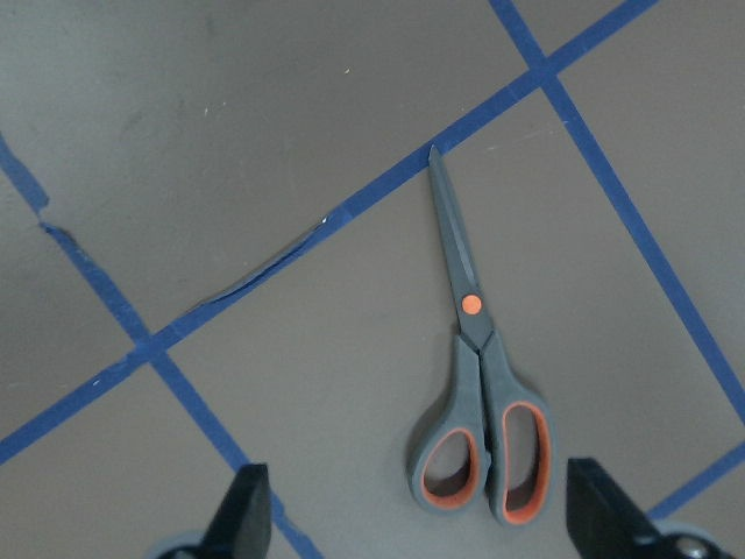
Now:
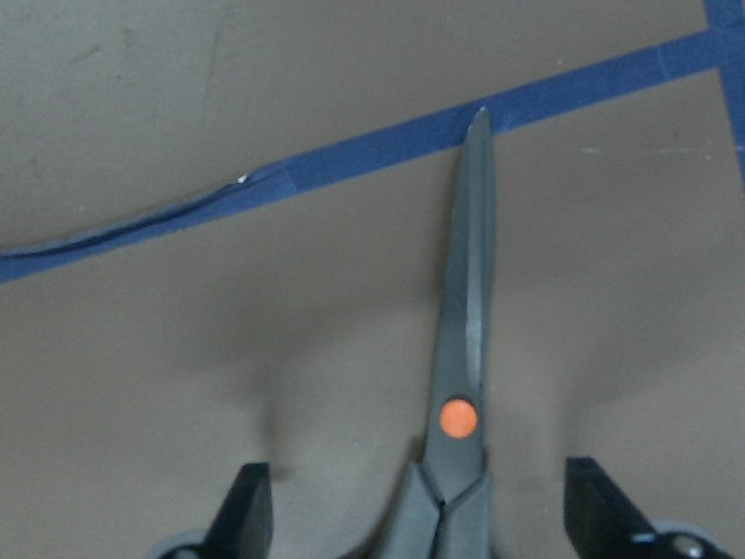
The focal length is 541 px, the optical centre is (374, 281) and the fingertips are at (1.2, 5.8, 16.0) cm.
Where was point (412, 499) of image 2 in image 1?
[462, 352]
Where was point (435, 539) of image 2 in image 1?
[480, 369]
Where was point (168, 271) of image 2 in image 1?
[300, 280]
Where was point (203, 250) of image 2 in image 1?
[315, 264]
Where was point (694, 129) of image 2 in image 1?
[539, 120]
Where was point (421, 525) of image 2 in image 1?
[471, 364]
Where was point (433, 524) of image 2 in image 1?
[477, 361]
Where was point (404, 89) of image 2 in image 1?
[390, 147]
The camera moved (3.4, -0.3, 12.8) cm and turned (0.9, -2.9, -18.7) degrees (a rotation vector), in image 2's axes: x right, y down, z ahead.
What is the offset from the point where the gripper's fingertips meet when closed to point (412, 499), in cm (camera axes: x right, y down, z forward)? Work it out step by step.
Match in image 1: (462, 352)
Lens distortion: small
Corrected for the turn = (462, 352) rotated by (-0.9, 2.9, 18.7) degrees = (461, 390)
Shift in y = 390 - 499 = -109 px
Pixels from centre = 390 - 281 = 109 px
Depth = (focal length * move down - pixels from centre * move ahead) / shift = (541 * (-0.3) - 109 * 12.8) / (-109) = (-162.3 - 1395.2) / (-109) = -1557.5 / (-109) = 14.3 cm
Right of the camera = (x - centre x) * depth / focal length = (412 - 374) * 14.3 / 541 = 1.0 cm
Down from the camera = (y - centre y) * depth / focal length = (499 - 281) * 14.3 / 541 = 5.8 cm
Offset = (right, down, depth) - fingertips = (1.0, 5.8, 14.3) - (1.2, 5.8, 16.0) = (-0.2, 0.0, -1.7) cm
Would closing now pinch that exact spot? yes
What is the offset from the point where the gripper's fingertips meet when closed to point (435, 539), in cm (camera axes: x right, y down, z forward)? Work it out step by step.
Match in image 1: (480, 369)
Lens distortion: small
Corrected for the turn = (480, 369) rotated by (-0.9, 2.9, 18.7) degrees = (473, 413)
Shift in y = 413 - 539 = -126 px
Pixels from centre = 413 - 281 = 132 px
Depth = (focal length * move down - pixels from centre * move ahead) / shift = (541 * (-0.3) - 132 * 12.8) / (-126) = (-162.3 - 1689.6) / (-126) = -1851.9 / (-126) = 14.7 cm
Right of the camera = (x - centre x) * depth / focal length = (435 - 374) * 14.7 / 541 = 1.7 cm
Down from the camera = (y - centre y) * depth / focal length = (539 - 281) * 14.7 / 541 = 7.0 cm
Offset = (right, down, depth) - fingertips = (1.7, 7.0, 14.7) - (1.2, 5.8, 16.0) = (0.5, 1.2, -1.3) cm
Would closing now pinch that exact spot? maybe
